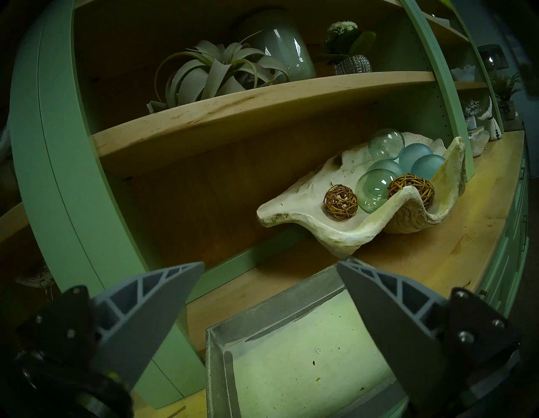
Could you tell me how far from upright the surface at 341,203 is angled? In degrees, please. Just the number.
29

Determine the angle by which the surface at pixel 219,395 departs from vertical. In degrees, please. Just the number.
2

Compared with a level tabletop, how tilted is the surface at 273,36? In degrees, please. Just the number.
88

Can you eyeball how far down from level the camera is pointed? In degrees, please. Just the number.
11

